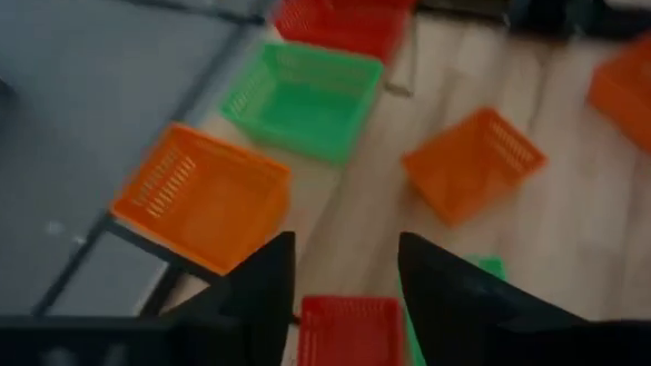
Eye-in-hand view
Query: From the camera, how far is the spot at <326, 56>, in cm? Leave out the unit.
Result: 40.3
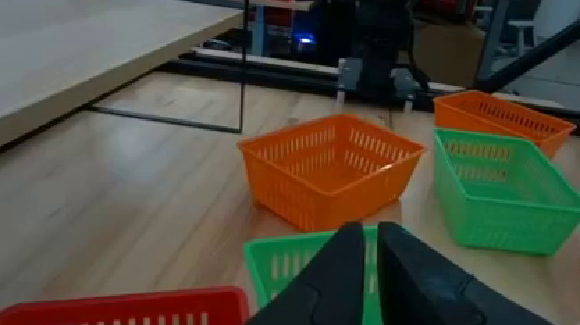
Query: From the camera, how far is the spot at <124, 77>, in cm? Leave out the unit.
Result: 28.3
